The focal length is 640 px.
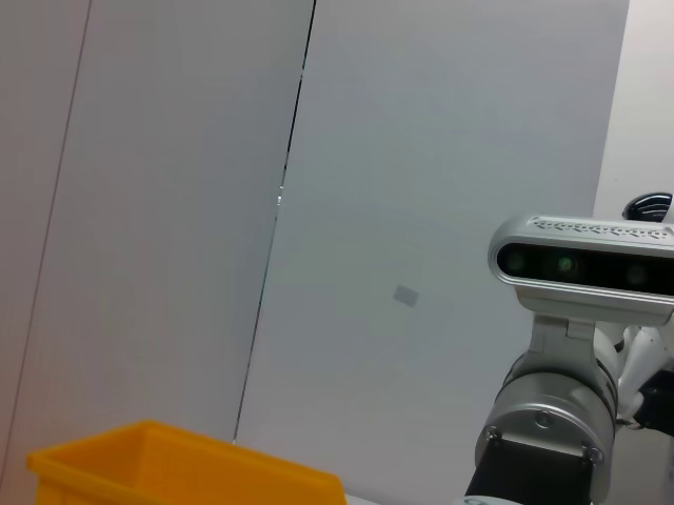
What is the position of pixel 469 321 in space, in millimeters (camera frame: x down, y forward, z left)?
(83, 800, -173)

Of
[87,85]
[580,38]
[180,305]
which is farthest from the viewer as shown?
[580,38]

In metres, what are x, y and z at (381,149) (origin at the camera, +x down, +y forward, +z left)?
(-0.137, 0.836, -0.067)

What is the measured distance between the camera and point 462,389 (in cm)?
79.9

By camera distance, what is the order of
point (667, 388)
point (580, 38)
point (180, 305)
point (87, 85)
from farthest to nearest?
point (667, 388)
point (580, 38)
point (180, 305)
point (87, 85)

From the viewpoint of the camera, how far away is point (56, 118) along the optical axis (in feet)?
1.606

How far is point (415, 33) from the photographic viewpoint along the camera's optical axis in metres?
0.831

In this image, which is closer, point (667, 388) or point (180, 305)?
point (180, 305)

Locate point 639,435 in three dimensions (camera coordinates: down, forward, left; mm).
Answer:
(621, 2226, -1063)

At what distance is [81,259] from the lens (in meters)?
0.539

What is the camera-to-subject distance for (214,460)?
53.5cm

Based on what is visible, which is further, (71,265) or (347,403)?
(347,403)

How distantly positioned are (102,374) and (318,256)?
34.2cm

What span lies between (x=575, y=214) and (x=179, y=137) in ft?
1.541

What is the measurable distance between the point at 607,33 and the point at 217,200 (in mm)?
506

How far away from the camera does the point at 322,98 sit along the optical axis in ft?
2.818

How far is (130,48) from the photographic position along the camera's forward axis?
0.552 m

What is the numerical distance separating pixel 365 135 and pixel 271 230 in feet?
0.589

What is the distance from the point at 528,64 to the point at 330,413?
1.666 ft

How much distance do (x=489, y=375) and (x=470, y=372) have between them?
0.023 meters

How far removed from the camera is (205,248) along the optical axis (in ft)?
2.355

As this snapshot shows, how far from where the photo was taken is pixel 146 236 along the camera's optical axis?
0.615 meters

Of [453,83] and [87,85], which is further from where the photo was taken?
[453,83]
